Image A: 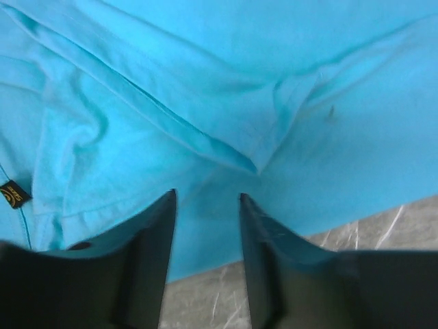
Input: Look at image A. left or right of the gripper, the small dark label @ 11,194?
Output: Left
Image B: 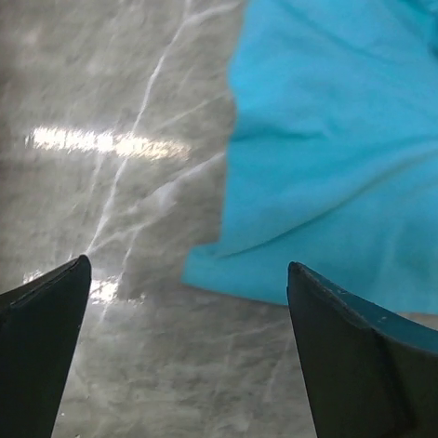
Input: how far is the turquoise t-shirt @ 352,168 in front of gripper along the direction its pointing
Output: 70 millimeters
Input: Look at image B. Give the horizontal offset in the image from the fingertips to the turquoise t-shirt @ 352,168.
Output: 87 millimeters to the right
